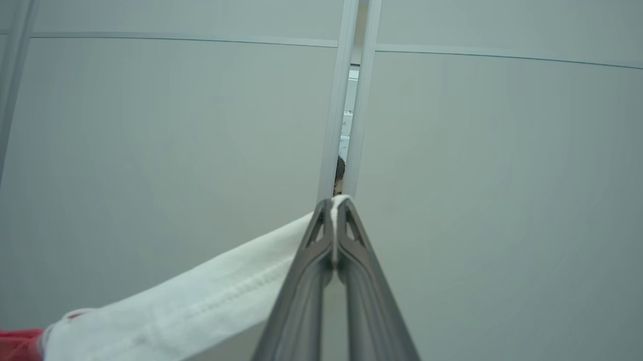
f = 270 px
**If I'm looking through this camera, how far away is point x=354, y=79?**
47.3 centimetres

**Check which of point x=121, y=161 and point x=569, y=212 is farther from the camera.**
Point x=121, y=161

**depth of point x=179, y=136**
51.7 centimetres

